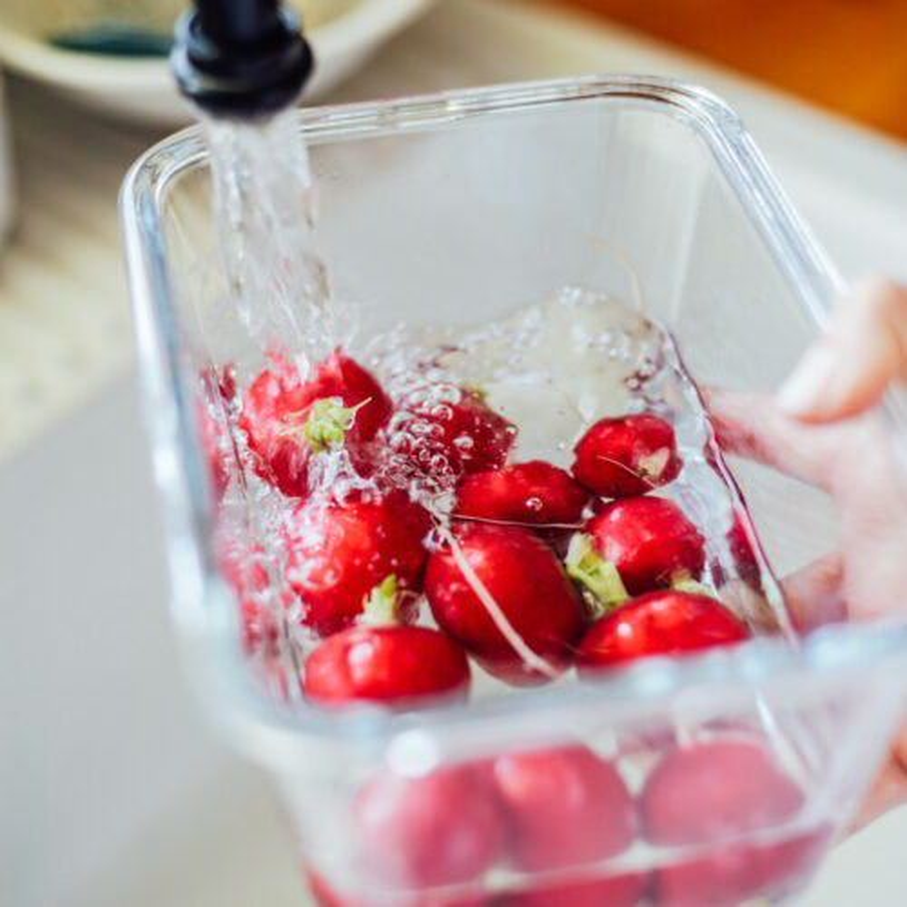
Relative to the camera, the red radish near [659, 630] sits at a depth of 14.0 inches.
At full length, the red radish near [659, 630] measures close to 1.1 inches.
